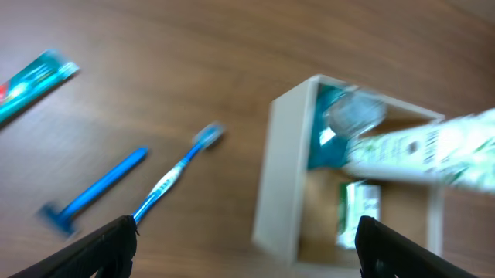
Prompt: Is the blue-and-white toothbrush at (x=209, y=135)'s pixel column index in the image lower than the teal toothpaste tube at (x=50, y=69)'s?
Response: no

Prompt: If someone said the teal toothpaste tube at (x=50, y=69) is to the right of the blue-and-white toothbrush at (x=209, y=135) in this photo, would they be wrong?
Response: yes

